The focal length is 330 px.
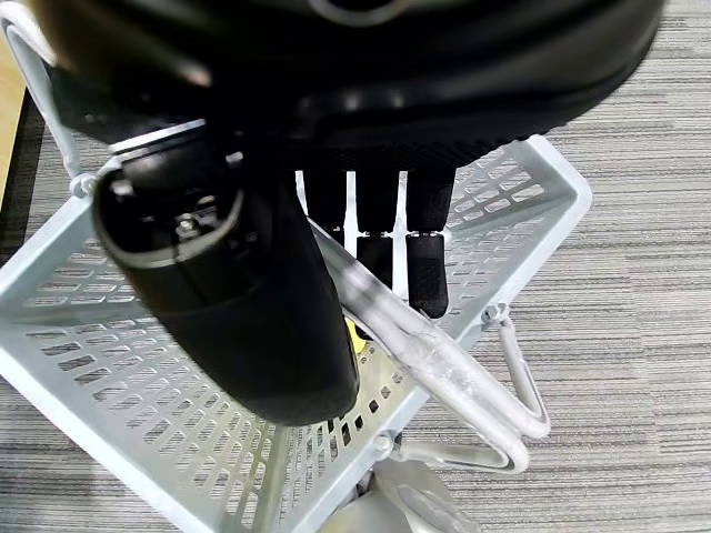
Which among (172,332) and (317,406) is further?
(317,406)

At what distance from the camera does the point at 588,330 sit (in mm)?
571

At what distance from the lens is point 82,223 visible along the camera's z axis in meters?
0.20

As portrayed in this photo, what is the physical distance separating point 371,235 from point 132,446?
20.6 cm

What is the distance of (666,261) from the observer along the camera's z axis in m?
0.59

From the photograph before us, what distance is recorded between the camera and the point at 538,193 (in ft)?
0.83

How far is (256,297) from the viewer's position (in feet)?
0.19

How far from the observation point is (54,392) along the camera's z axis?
0.659 ft

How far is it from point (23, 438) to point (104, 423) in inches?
23.15

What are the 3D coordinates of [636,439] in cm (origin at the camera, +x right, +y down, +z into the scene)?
(44.8, 25.8, 53.2)

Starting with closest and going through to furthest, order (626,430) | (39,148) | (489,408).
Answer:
(489,408) → (626,430) → (39,148)

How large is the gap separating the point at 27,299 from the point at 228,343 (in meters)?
0.23

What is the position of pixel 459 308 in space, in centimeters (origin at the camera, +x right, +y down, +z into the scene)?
(7.3, 2.2, 23.4)

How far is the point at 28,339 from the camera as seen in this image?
8.35 inches

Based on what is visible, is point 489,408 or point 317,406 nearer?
point 317,406

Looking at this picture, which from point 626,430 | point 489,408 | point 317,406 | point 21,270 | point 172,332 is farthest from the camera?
point 626,430

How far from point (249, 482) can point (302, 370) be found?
0.21 meters

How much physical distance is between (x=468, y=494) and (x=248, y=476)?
1.421 ft

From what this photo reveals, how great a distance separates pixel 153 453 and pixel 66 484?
54.3 centimetres

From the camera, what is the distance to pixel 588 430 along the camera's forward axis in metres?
0.54

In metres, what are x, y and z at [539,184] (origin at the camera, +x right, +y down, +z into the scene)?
(0.137, -0.068, 0.249)

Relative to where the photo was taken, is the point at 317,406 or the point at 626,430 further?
the point at 626,430

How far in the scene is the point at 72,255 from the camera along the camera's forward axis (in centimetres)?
21.4
